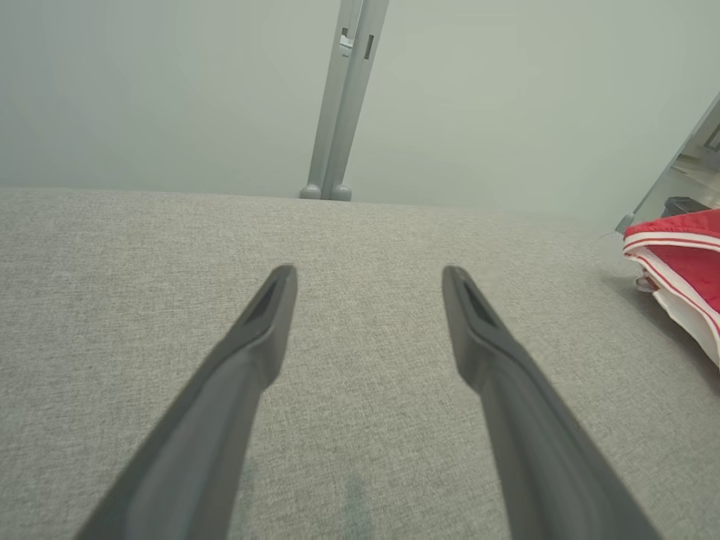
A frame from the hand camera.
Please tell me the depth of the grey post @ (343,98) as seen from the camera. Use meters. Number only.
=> 0.597
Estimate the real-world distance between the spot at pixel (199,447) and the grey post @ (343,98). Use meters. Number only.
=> 0.623
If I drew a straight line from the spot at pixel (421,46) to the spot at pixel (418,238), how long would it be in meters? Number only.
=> 0.421
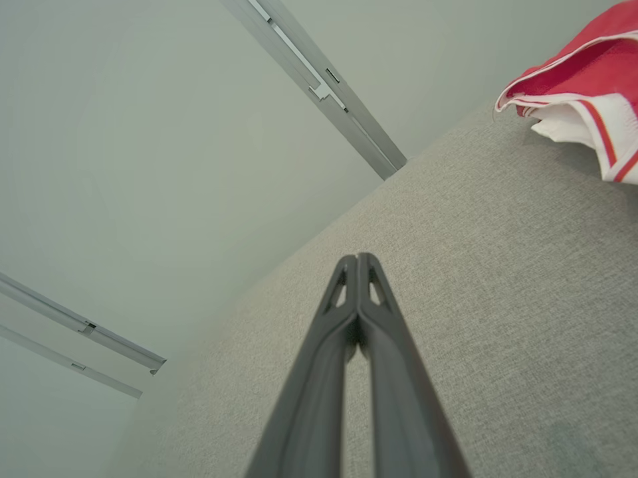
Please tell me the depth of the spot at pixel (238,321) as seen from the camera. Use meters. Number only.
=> 0.496
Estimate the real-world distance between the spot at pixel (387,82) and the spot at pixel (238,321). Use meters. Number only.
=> 0.531
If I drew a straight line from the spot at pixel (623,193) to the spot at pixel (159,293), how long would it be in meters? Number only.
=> 1.051
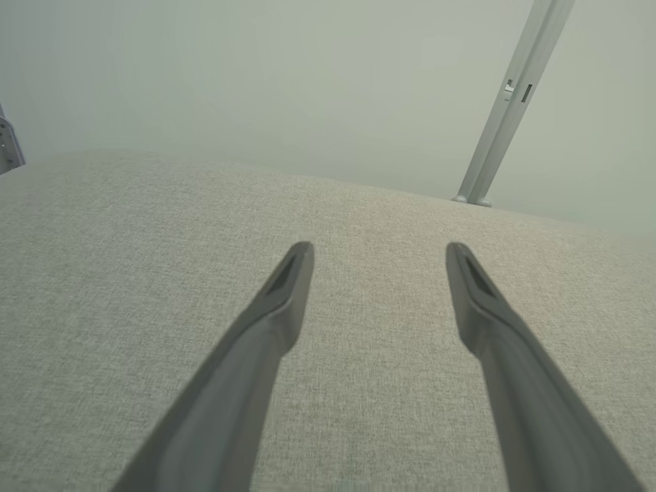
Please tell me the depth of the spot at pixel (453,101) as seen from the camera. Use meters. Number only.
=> 0.619
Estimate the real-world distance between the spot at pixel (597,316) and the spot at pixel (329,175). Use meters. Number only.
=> 0.561
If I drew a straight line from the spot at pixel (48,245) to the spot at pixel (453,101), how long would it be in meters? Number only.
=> 0.641
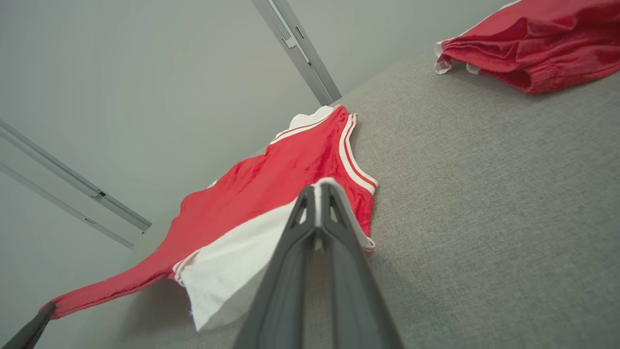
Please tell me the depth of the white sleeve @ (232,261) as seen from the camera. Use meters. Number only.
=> 0.135
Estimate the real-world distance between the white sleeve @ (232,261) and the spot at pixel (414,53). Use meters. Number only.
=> 0.457
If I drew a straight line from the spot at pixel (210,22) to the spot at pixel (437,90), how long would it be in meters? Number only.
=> 0.650
